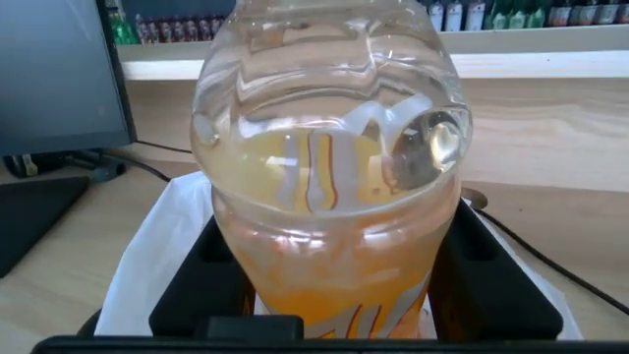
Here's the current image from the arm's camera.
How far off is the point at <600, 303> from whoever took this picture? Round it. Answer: ~25 centimeters
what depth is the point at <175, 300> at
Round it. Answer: ~7 centimeters
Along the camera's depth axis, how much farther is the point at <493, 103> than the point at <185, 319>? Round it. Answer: ~28 centimeters
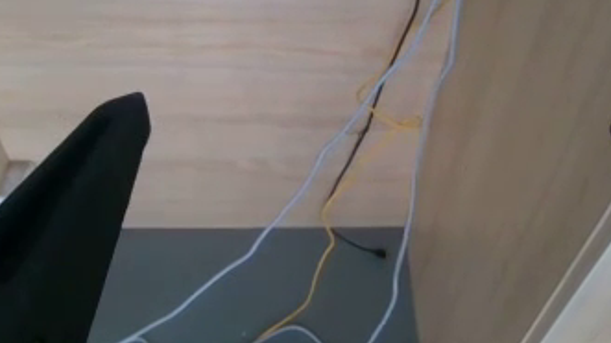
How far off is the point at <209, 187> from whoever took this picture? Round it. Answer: ~114 centimeters
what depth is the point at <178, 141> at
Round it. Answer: ~105 centimeters
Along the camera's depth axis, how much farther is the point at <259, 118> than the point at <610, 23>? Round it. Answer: ~55 centimeters
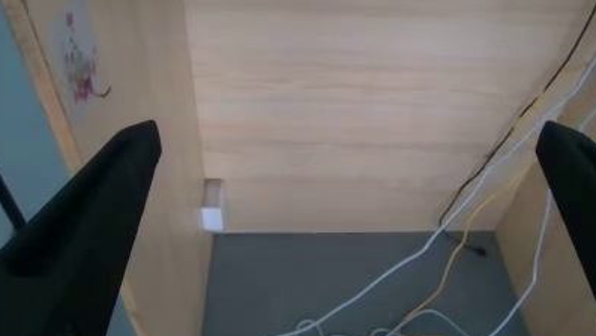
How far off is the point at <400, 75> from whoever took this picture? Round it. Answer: ~87 centimeters
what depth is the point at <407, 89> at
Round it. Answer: ~90 centimeters
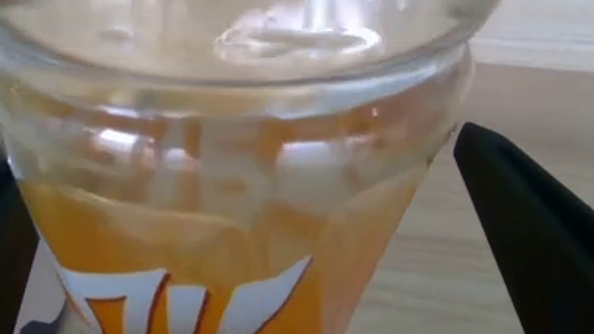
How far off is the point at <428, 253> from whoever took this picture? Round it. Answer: ~25 centimeters
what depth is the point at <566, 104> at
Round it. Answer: ~38 centimeters
